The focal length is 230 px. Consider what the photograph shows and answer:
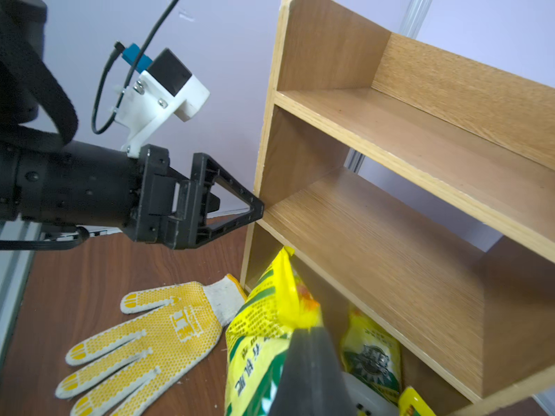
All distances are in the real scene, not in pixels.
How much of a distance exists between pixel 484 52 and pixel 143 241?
2.105 feet

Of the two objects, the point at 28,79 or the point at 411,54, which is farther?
the point at 411,54

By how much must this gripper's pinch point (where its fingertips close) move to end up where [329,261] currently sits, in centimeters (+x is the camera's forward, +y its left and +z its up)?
(21.0, -5.8, -1.5)

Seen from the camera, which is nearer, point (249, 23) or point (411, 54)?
point (411, 54)

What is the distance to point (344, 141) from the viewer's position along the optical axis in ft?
0.689

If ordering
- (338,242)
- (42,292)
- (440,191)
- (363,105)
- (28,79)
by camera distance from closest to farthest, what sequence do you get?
1. (28,79)
2. (440,191)
3. (363,105)
4. (338,242)
5. (42,292)

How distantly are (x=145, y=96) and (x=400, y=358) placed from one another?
0.468 meters

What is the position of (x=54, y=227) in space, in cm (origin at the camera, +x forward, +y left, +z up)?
(18.4, 16.1, -1.3)

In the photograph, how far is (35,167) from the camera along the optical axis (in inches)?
6.19

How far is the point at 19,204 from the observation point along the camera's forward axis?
15.9cm

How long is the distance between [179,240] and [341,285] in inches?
7.58

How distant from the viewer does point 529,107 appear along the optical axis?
28.5cm

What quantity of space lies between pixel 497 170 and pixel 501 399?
20.0 centimetres

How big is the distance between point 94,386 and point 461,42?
0.821m

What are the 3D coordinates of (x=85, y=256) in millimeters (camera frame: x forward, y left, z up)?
(438, 334, -79)

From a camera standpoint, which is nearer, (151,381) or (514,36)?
(151,381)

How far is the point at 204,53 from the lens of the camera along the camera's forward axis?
1.383 feet

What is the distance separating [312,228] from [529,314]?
246 millimetres

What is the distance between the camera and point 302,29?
0.726 ft

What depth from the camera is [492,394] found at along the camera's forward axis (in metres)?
0.190

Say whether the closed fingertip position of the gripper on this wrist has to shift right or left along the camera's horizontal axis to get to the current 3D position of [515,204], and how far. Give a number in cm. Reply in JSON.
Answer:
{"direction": "right", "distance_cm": 17.5}

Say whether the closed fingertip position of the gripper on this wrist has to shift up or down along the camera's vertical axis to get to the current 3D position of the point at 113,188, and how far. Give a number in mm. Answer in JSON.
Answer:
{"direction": "up", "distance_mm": 64}

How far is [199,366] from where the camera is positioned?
13.52 inches

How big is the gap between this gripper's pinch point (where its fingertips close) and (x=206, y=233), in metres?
0.126

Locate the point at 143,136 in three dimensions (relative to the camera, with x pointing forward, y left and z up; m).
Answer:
(0.211, 0.114, 0.057)

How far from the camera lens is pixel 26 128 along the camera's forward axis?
6.25 inches

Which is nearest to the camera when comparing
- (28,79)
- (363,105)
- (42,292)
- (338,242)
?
(28,79)
